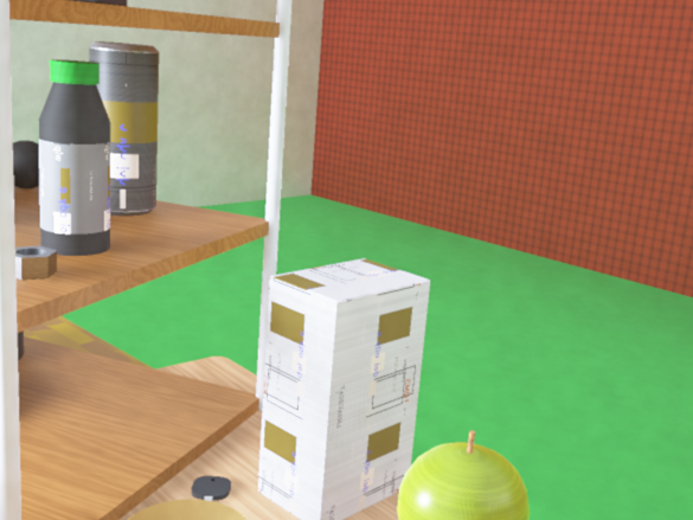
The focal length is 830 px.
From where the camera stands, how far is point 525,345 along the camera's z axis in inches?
113.95

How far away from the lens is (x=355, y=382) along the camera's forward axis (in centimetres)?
55.7

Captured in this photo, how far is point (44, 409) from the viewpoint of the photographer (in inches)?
27.18

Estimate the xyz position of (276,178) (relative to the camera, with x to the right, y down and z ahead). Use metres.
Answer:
(-0.058, -0.068, 0.689)

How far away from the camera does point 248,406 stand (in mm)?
722

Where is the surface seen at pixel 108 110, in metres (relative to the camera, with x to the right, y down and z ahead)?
(-0.184, -0.115, 0.649)

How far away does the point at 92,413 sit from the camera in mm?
688

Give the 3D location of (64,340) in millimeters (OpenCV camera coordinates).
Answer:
(-291, 83, 870)

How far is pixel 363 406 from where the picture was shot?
56.9 centimetres

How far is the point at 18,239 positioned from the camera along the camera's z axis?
22.93 inches

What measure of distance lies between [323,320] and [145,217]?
0.217m

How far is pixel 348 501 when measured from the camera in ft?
1.914

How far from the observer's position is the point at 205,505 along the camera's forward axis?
52.8cm
